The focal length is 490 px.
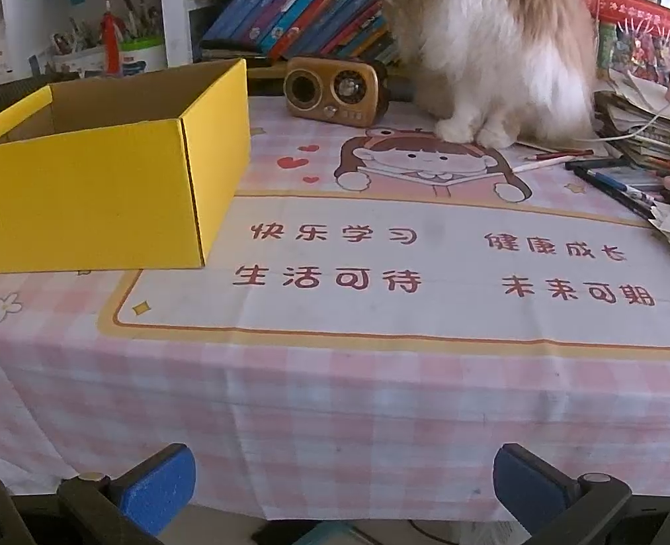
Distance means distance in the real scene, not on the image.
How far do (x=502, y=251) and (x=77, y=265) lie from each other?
34.5 centimetres

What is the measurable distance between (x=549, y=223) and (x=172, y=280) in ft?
1.101

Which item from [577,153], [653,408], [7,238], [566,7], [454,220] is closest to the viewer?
[653,408]

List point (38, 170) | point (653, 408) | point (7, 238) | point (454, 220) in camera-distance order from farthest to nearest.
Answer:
point (454, 220)
point (7, 238)
point (38, 170)
point (653, 408)

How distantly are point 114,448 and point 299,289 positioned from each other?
0.198 m

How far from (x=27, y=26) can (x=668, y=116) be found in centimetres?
117.8

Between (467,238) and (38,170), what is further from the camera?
(467,238)

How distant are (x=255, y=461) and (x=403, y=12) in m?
0.535

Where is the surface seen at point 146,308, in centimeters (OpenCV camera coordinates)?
(-13.1, 2.3, 32.5)

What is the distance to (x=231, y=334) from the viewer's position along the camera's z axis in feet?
1.000

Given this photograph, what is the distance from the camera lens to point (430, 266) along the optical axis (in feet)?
1.211

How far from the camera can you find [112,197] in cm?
32.4

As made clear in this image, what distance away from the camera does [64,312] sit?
1.057 ft

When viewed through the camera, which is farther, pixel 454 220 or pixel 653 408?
pixel 454 220

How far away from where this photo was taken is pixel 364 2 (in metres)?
0.747

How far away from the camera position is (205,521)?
3.012ft

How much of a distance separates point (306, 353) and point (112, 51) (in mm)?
747

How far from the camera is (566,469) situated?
11.87 inches

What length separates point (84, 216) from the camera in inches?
13.09

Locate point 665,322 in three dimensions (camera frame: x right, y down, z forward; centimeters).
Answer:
(25.6, 3.1, 32.1)

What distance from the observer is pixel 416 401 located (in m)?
0.281

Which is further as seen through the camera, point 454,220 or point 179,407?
point 454,220

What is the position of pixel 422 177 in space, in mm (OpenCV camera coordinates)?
(91, -100, 505)
